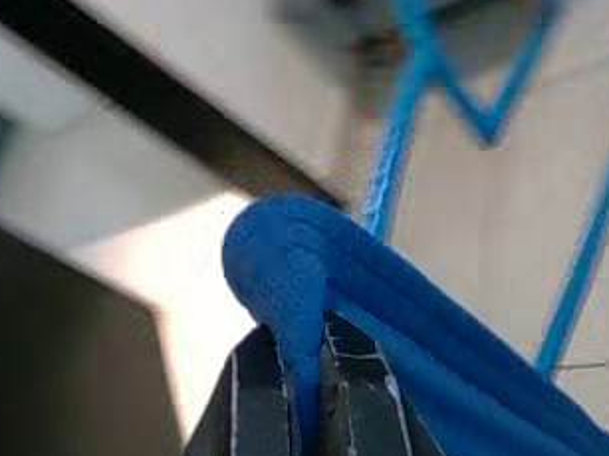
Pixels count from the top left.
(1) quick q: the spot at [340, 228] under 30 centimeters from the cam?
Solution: yep
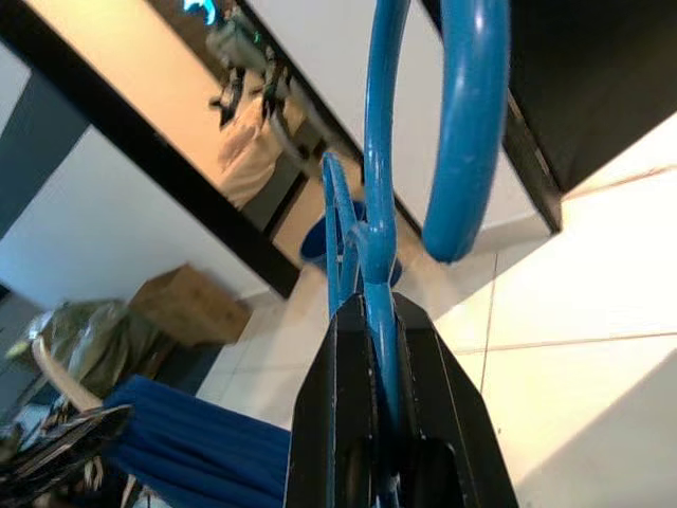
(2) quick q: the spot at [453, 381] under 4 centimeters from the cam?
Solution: nope
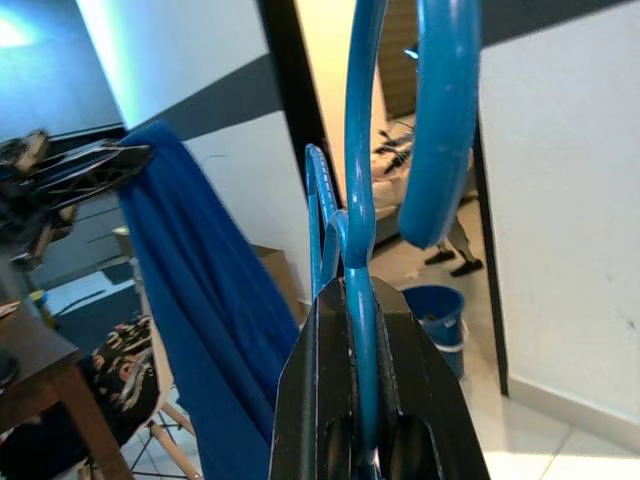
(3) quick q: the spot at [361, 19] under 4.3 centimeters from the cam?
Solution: nope
